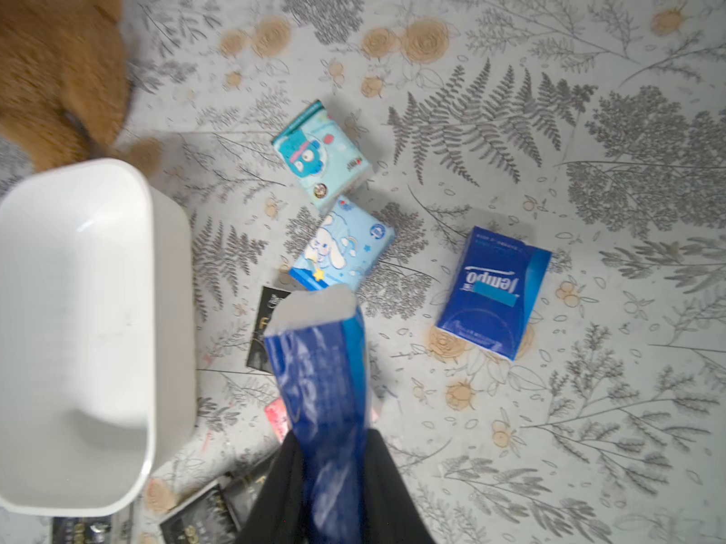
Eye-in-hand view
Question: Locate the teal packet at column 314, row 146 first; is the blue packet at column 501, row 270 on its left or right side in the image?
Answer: Right.

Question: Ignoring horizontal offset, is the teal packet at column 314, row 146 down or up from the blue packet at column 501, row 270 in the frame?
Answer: Up.

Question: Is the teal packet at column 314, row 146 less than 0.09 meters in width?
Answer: Yep.

